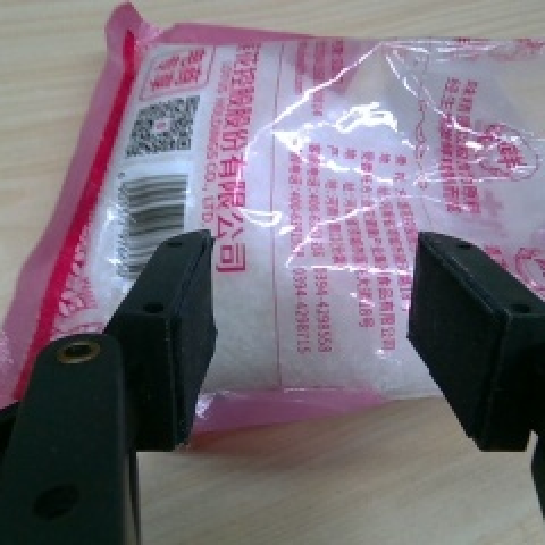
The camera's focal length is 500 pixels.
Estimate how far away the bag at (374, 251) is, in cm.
14.1
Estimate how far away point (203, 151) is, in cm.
13.7
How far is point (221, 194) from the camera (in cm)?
13.1
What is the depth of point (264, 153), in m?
0.135
